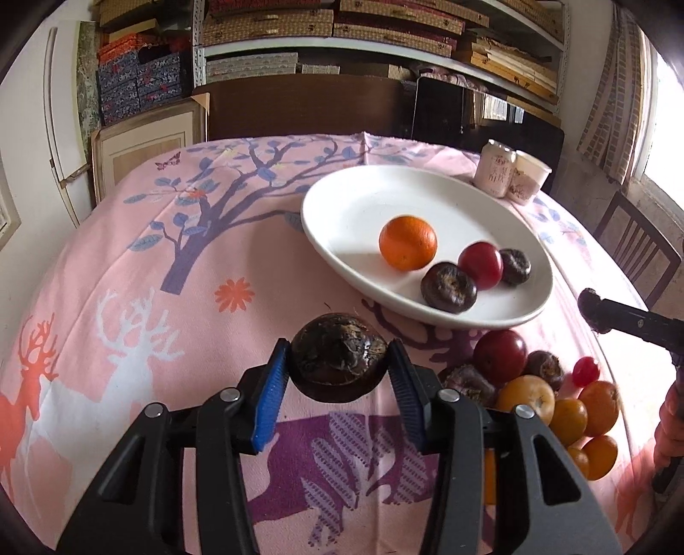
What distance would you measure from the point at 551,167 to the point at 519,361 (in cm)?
155.6

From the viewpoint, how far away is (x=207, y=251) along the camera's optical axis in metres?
0.223

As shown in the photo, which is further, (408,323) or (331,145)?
(331,145)

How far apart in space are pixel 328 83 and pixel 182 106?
60.6cm

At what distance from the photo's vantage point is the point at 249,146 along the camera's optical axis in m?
0.427

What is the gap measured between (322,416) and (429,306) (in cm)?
10.2

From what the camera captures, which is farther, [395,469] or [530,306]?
[530,306]

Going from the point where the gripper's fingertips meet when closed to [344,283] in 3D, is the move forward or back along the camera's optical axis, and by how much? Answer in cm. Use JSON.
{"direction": "forward", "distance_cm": 7.5}

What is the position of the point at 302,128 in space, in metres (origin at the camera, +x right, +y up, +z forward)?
(-0.147, 0.630, 0.945)

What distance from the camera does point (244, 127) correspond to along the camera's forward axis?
0.902 meters

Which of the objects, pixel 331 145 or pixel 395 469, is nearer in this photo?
pixel 395 469

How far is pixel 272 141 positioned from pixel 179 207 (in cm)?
25.8

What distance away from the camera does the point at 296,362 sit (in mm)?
103

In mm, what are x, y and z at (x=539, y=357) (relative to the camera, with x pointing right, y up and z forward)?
(145, -55, 143)

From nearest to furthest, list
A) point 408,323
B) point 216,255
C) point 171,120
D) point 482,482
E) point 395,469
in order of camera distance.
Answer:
1. point 482,482
2. point 395,469
3. point 408,323
4. point 216,255
5. point 171,120

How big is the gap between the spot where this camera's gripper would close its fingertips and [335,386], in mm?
34

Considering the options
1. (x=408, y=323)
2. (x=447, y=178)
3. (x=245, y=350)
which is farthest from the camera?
(x=447, y=178)

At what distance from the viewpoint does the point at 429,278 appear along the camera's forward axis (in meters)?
0.178

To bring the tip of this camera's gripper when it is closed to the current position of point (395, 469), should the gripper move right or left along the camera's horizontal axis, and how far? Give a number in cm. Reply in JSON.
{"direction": "right", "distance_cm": 3.1}

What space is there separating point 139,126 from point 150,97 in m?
0.176

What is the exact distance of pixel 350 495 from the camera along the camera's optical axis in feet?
0.336

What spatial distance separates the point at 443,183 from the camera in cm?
31.4

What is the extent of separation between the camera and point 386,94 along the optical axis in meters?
0.877

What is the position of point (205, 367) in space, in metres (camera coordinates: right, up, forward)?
(-0.085, -0.055, 0.147)

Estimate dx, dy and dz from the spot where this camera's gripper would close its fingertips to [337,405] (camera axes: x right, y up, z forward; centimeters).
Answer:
(0.0, -3.7, 0.9)

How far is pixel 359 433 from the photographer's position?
0.423ft

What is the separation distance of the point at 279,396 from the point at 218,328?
96 millimetres
